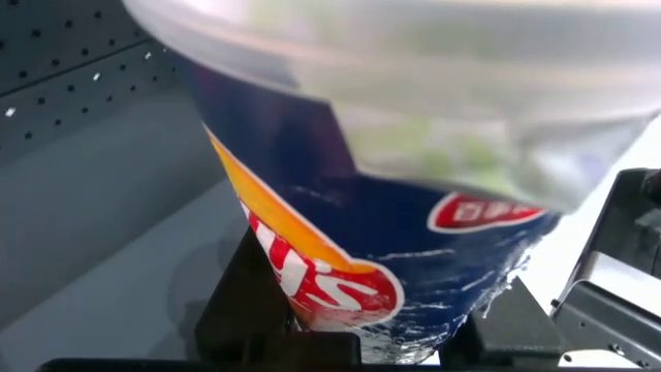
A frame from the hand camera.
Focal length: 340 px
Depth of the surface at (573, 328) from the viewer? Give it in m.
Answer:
0.394 m
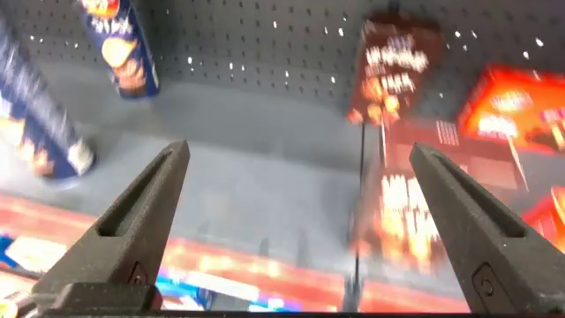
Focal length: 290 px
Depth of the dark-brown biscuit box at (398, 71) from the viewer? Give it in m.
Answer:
0.404 m
